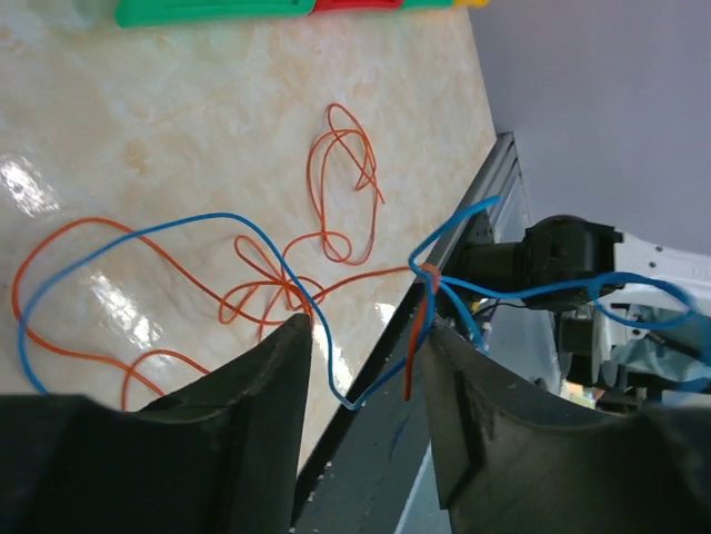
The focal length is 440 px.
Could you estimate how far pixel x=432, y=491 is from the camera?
42.3 cm
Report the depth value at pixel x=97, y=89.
18.2 cm
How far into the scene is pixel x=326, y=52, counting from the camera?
31.1 cm
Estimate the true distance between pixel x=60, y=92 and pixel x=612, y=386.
181.9 cm
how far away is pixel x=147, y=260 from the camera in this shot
19.8 cm
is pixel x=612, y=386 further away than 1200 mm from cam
yes
